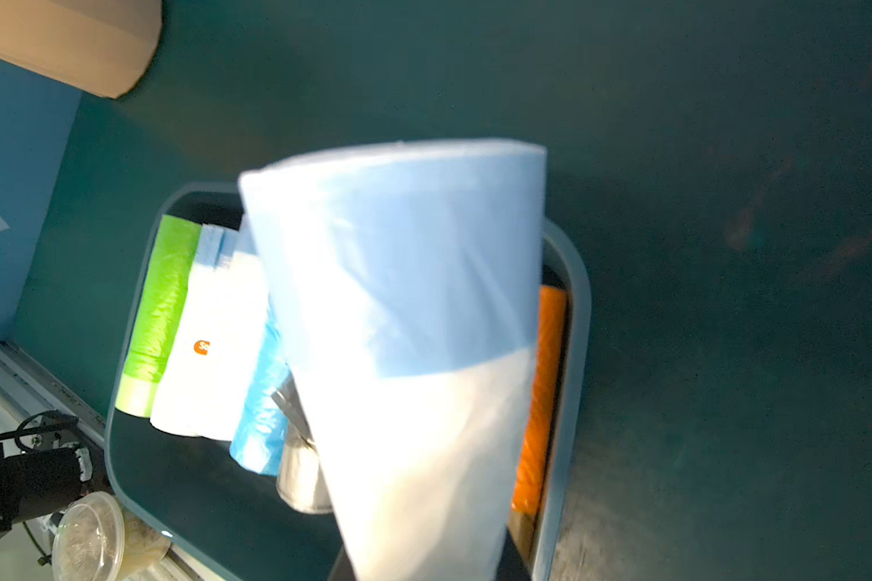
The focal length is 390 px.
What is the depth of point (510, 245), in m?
0.060
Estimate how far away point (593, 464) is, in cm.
24.1
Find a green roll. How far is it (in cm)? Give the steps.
Position in the image: (177, 234)
Edge pixels: (137, 312), (179, 322)
Size in the image = √((179 - 137)² + (322 - 312)²) = 43 px
True size ≈ 3.5 cm
Depth = focal length × true size / size in the image = 390 × 3.5 / 43 = 31.7 cm
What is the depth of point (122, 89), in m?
0.490
